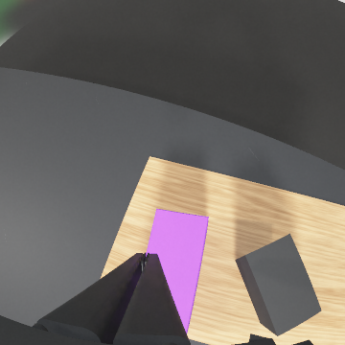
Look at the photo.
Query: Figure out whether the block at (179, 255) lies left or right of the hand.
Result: Right.
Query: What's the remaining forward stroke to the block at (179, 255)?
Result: 0.060 m.
